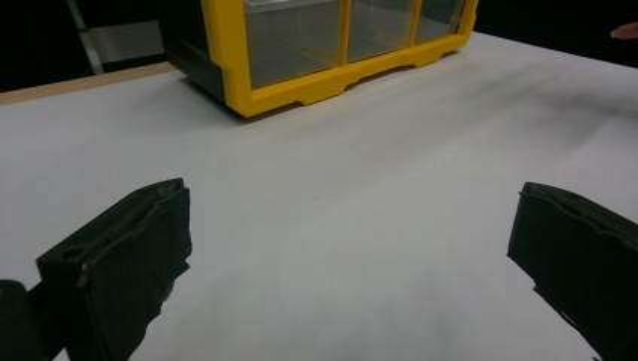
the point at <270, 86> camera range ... 30.0 cm.
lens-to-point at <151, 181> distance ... 22.7 cm.
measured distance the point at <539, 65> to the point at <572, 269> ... 50.2 cm.
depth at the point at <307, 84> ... 31.7 cm.
